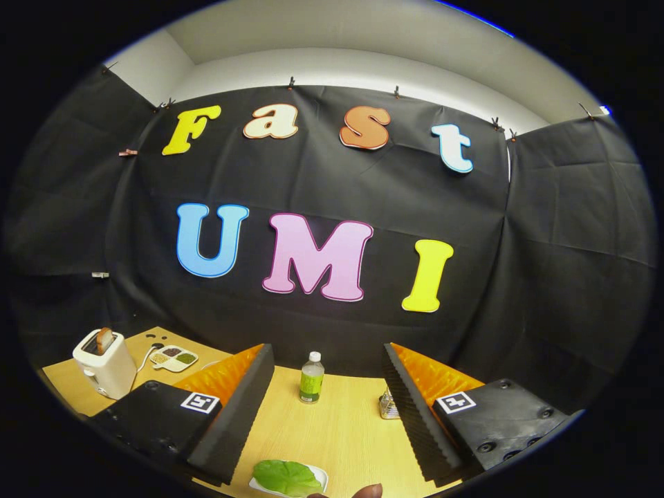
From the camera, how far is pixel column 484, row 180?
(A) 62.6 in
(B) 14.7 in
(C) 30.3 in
(C)
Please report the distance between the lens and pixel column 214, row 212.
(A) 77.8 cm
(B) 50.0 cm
(A)
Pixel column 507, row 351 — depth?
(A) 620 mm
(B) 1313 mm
(A)
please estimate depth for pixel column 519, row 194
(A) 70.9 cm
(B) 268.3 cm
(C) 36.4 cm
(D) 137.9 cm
(A)
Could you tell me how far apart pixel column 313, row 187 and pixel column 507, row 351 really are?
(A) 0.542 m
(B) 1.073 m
(B)
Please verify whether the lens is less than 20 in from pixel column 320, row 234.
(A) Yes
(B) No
(B)
